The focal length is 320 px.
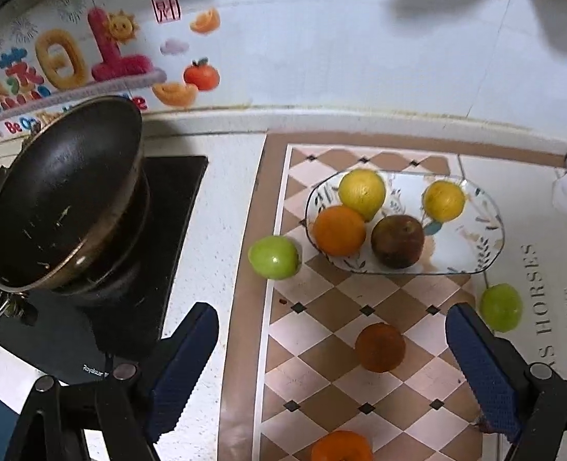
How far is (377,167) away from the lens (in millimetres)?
482

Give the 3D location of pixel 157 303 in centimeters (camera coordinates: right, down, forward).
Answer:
(-17.3, 9.8, 40.3)

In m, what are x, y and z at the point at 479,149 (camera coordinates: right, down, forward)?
(0.351, -0.146, 0.483)

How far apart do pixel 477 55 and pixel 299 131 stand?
325mm

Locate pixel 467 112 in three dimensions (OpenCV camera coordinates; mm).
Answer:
(312, -204, 453)

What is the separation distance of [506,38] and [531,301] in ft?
1.277

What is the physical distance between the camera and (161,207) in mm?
481

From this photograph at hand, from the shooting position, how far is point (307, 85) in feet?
1.533

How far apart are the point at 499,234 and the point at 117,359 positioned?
556 mm

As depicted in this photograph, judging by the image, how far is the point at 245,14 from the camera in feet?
1.192

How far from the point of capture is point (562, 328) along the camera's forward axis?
31.0 cm

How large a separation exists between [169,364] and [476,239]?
0.435 m

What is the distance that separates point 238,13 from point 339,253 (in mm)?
353

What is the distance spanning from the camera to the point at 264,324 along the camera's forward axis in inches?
14.98

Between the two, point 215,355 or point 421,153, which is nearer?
point 215,355

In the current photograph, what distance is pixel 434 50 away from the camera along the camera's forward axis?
0.368 meters

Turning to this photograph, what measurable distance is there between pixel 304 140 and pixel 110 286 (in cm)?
39.0

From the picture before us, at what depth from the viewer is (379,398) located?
1.047ft

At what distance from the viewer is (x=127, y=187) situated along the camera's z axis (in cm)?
34.0

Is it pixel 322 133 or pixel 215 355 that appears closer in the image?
pixel 215 355

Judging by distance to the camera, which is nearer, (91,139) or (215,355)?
(215,355)
